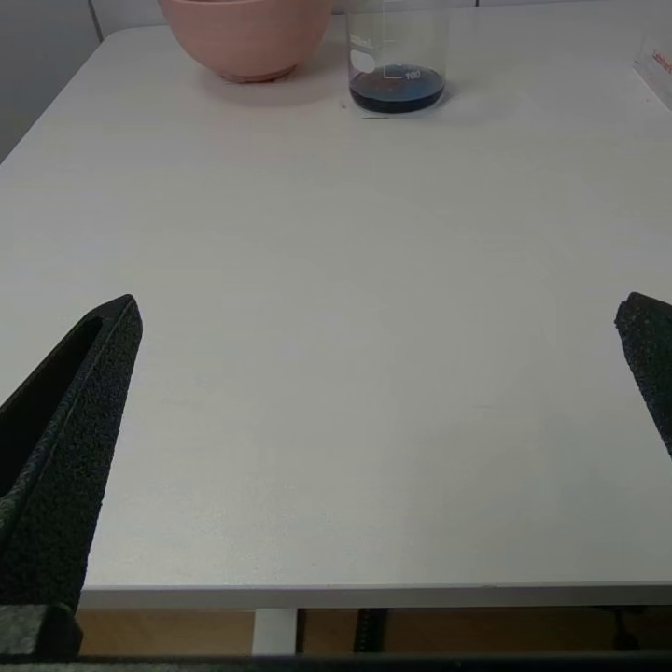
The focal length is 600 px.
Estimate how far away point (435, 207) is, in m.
0.37
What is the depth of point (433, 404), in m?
0.26
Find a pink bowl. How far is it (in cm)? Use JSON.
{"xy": [248, 38], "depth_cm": 46.1}
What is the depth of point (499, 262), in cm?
32.6
